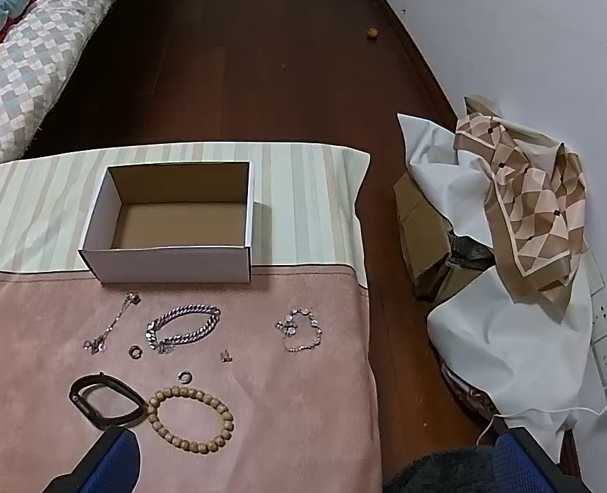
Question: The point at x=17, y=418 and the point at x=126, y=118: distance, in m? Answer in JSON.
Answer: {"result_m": 1.112}

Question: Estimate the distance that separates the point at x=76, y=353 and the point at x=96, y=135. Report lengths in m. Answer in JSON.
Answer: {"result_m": 1.018}

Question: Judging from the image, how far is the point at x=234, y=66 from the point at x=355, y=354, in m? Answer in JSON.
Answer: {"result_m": 1.313}

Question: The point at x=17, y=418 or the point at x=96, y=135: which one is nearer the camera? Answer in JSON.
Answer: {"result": "point at x=17, y=418"}

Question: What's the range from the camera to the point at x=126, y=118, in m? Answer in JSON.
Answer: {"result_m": 1.249}

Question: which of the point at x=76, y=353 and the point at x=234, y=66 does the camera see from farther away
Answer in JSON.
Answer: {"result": "point at x=234, y=66"}

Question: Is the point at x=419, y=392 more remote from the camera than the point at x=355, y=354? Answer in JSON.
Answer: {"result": true}

